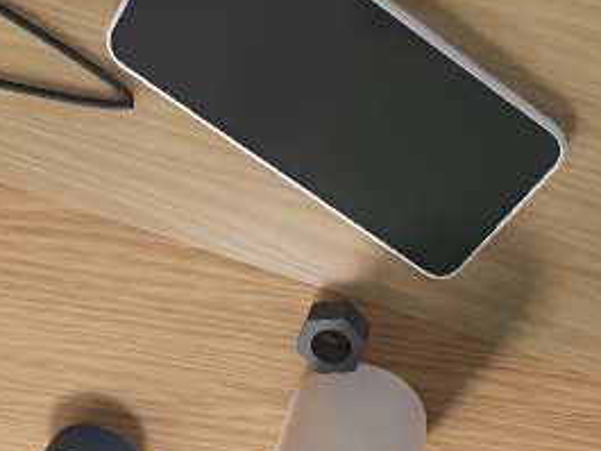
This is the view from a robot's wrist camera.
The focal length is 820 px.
Estimate the camera's range to the phone seen at (329, 80). In centimetres, please.
=> 27.5 cm.
what depth is the spot at pixel (477, 19) at
In centimetres, please.
=> 26.4 cm.
Next, the distance between the spot at pixel (491, 356) and the nut seen at (332, 352). In centimetres, please.
=> 6.4 cm.
Need depth of the nut seen at (332, 352) from the camera. In centimetres, please.
=> 33.2 cm.
Kindly provide the distance between the phone seen at (329, 80) and the spot at pixel (588, 422). In centimetres, please.
=> 18.0 cm.
